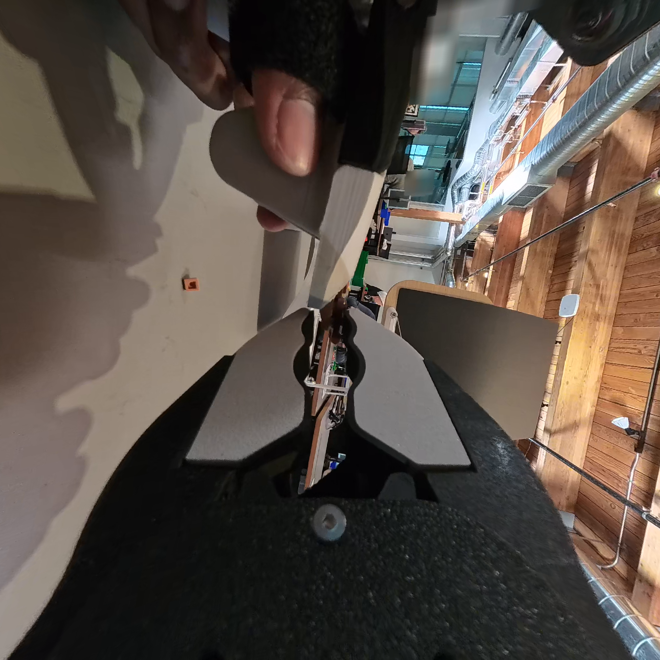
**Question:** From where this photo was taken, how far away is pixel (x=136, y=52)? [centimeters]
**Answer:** 12.3 cm.

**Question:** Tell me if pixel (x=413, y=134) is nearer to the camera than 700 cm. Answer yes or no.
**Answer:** Yes.

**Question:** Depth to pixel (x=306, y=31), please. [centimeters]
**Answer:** 6.9 cm.

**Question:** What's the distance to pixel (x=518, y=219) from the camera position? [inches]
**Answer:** 196.6 in.

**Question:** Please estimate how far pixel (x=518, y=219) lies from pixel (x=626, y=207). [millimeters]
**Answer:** 2243 mm.

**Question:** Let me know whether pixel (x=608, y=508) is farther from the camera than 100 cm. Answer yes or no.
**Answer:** Yes.

